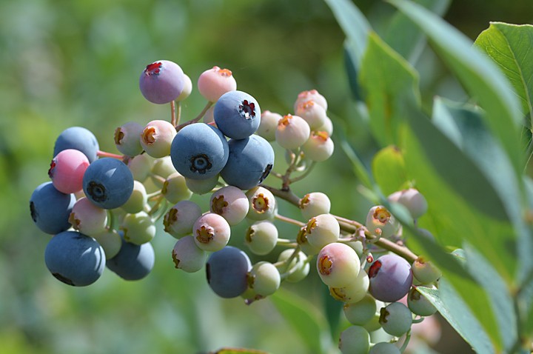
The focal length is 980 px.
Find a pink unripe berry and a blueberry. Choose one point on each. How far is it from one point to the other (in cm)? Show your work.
Pink unripe berry: pixel (337, 264), depth ~ 23.4 cm
Blueberry: pixel (75, 258), depth ~ 25.3 cm
Gap across the image ~ 6.6 cm
Depth gap = 25.3 - 23.4 = 1.9 cm
Straight-line distance = sqrt(gap across the image**2 + depth gap**2) = sqrt(6.6**2 + 1.9**2) = 6.9 cm
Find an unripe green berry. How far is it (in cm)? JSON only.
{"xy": [263, 278], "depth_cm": 25.6}
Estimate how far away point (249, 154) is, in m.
0.240
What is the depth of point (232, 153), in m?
0.241
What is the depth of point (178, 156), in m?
0.236
